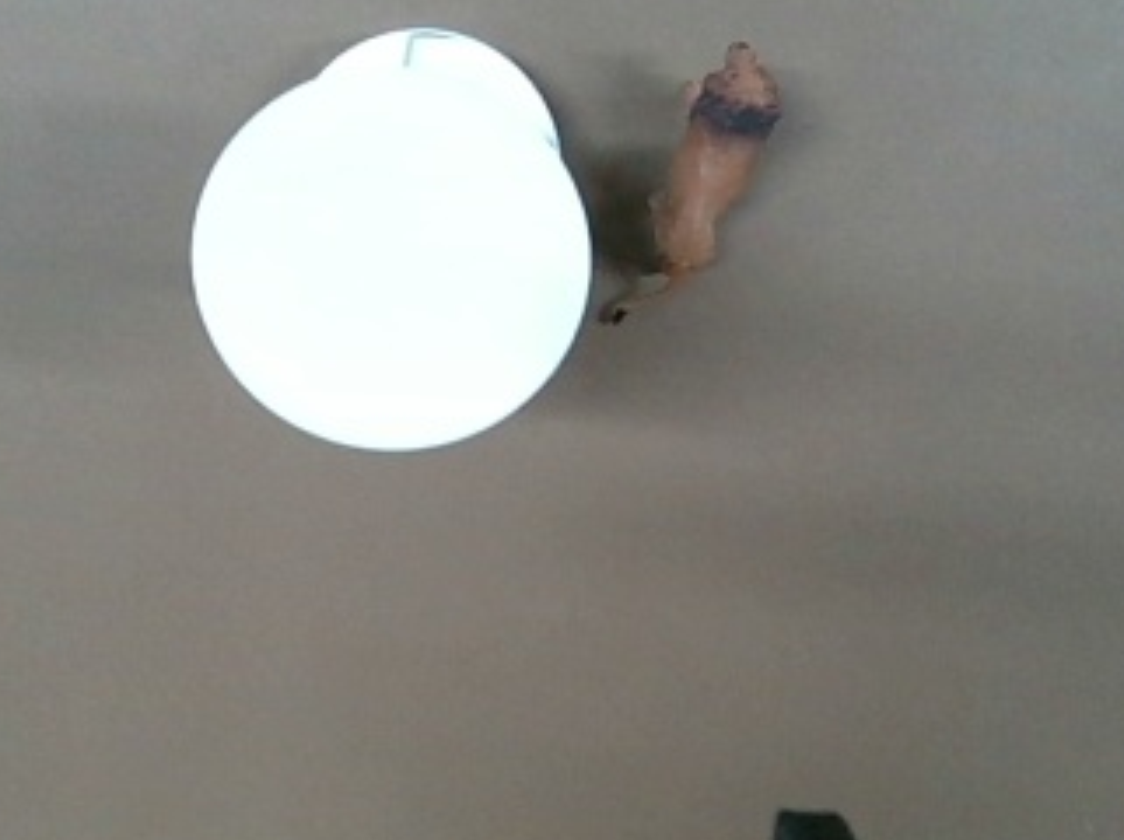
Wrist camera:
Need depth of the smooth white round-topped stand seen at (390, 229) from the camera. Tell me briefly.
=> 0.388 meters from the camera.
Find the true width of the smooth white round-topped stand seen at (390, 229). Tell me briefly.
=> I'd put it at 0.112 meters.
